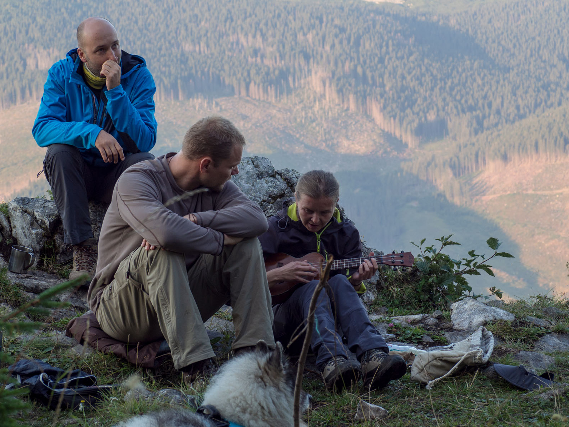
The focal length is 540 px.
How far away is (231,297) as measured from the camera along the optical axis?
11.5 feet

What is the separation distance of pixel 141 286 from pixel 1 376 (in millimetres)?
1433

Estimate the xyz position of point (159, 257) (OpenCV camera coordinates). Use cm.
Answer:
(-74, 26, 322)

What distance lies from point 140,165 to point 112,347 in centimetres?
125

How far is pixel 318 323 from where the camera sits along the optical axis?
3.67m

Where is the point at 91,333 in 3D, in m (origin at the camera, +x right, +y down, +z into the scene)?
(-1.34, 0.83, 3.77)

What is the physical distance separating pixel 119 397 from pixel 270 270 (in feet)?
4.84

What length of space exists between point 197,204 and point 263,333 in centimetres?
104

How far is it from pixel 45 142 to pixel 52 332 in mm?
1815

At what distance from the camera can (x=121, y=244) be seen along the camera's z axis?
142 inches

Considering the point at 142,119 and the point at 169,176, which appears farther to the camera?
the point at 142,119

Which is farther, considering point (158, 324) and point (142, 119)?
point (142, 119)

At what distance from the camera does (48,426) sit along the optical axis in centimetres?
284

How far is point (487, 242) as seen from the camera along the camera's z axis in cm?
664

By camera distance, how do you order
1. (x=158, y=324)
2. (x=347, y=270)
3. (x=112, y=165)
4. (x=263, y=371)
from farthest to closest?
(x=112, y=165) → (x=347, y=270) → (x=158, y=324) → (x=263, y=371)

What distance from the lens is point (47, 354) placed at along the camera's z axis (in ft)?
13.0

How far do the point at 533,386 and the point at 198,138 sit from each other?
2676 mm

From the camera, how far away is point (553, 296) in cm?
700

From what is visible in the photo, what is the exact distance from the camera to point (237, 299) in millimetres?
3448

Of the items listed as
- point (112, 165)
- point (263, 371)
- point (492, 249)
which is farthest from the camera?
point (492, 249)

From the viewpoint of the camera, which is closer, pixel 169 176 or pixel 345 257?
pixel 169 176

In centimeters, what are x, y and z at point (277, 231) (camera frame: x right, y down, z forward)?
(-5, 14, 440)

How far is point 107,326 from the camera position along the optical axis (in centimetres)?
367
